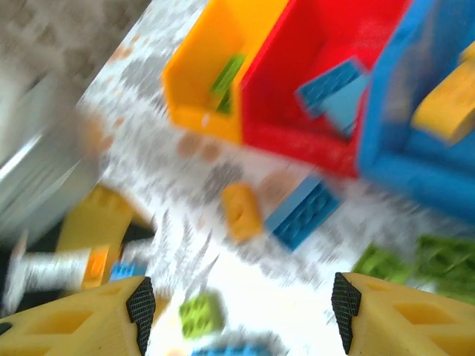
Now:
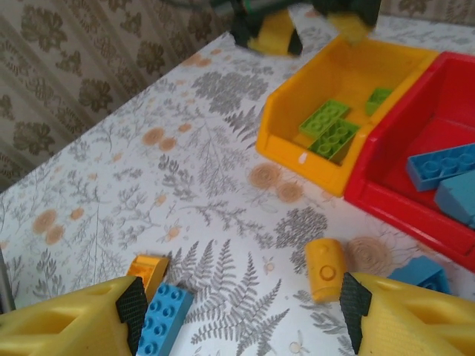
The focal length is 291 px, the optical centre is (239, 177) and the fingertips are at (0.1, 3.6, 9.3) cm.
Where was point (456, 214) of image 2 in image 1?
[337, 129]
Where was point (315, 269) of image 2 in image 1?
[231, 212]
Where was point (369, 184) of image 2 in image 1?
[258, 126]
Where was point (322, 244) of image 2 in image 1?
[229, 190]
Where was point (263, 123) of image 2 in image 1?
[167, 98]
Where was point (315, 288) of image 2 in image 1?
[234, 229]
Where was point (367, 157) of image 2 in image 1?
[245, 103]
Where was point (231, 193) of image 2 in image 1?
[164, 169]
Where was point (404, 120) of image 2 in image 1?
[275, 58]
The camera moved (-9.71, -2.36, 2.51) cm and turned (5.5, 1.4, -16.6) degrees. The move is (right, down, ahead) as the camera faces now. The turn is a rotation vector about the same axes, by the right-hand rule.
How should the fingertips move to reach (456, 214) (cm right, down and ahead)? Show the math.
Same point in image 1: (337, 129)
Lens distortion: small
Without the rotation = (337, 129) rotated by (-5.5, -1.4, 16.6) degrees = (334, 186)
Disparity in x = 334 - 456 = -122 px
Pixels from centre = 334 - 239 = 95 px
Depth = (focal length · move right - pixels from centre · move ahead) / disparity = (291 · (-9.71) - 95 · 2.51) / (-122) = (-2825.61 - 238.45) / (-122) = -3064.06 / (-122) = 25.1 cm
Right of the camera ≈ 19.0 cm
Down from the camera ≈ 3.2 cm
Offset = (right, down, depth) - fingertips = (19.0, 3.2, 25.1) - (0.1, 3.6, 9.3) = (18.9, -0.4, 15.8) cm
Between the fingers? no
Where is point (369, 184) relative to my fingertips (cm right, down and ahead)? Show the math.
Same point in image 1: (258, 126)
Lens distortion: small
Without the rotation = (258, 126) rotated by (-5.5, -1.4, 16.6) degrees = (260, 160)
Disparity in x = 260 - 369 = -109 px
Pixels from centre = 260 - 239 = 21 px
Depth = (focal length · move right - pixels from centre · move ahead) / disparity = (291 · (-9.71) - 21 · 2.51) / (-109) = (-2825.61 - 52.71) / (-109) = -2878.32 / (-109) = 26.4 cm
Right of the camera = (x - centre x) · depth / focal length = (369 - 239) · 26.4 / 291 = 11.8 cm
Down from the camera = (y - centre y) · depth / focal length = (184 - 177) · 26.4 / 291 = 0.6 cm
Offset = (right, down, depth) - fingertips = (11.8, 0.6, 26.4) - (0.1, 3.6, 9.3) = (11.7, -3.0, 17.1) cm
Between the fingers? no
